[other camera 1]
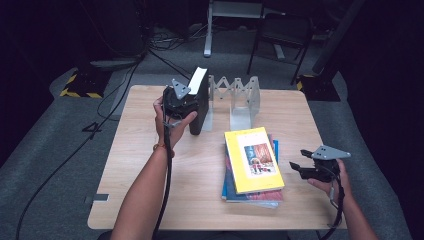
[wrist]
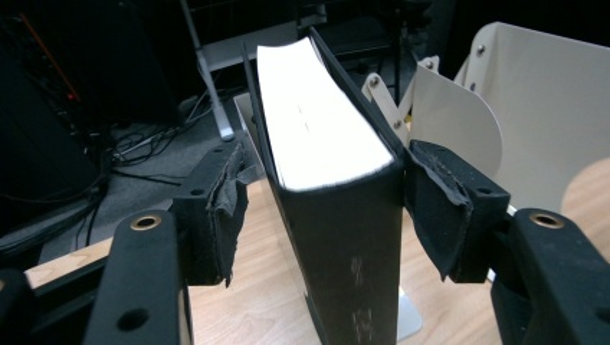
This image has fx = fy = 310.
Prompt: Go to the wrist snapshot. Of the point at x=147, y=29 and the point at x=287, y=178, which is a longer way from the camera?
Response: the point at x=147, y=29

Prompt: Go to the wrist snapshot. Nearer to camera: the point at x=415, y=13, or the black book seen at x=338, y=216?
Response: the black book seen at x=338, y=216

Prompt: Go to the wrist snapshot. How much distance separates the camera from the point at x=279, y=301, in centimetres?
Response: 28.6 cm

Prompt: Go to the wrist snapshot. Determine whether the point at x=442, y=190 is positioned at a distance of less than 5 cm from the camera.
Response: no

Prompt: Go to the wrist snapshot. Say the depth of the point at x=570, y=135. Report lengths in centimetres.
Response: 25.0 cm

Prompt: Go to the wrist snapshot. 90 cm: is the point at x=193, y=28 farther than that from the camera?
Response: yes

